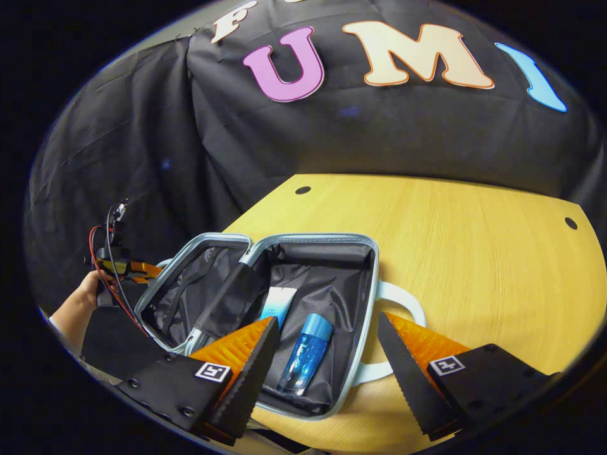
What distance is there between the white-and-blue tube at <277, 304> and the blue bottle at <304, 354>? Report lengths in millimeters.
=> Close to 124 millimeters.
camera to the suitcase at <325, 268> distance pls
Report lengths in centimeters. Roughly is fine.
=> Its depth is about 37 centimeters.
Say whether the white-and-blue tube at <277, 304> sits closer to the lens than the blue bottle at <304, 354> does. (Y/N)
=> N.
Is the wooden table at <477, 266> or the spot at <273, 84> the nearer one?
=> The wooden table at <477, 266> is the nearer one.
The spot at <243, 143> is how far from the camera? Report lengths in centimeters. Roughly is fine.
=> I'd estimate 76 centimeters.
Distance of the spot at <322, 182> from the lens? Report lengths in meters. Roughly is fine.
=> Somewhere near 0.70 meters.
